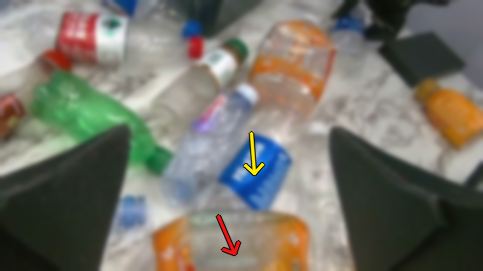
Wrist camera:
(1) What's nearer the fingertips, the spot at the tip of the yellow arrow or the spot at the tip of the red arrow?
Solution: The spot at the tip of the red arrow.
